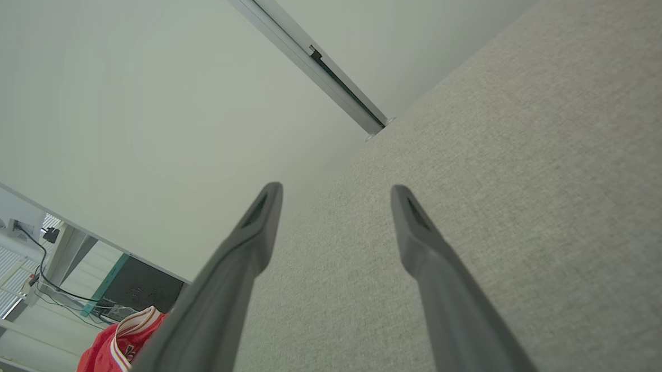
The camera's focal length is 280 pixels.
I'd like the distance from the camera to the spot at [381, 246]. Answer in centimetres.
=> About 24 centimetres from the camera.
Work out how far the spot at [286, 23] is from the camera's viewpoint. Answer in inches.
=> 23 inches, roughly.
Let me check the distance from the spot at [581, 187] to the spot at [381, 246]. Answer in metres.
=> They're about 0.15 metres apart.
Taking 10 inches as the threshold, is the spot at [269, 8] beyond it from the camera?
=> Yes.
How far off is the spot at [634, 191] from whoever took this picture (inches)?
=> The depth is 5 inches.
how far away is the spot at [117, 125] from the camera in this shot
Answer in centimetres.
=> About 75 centimetres from the camera.
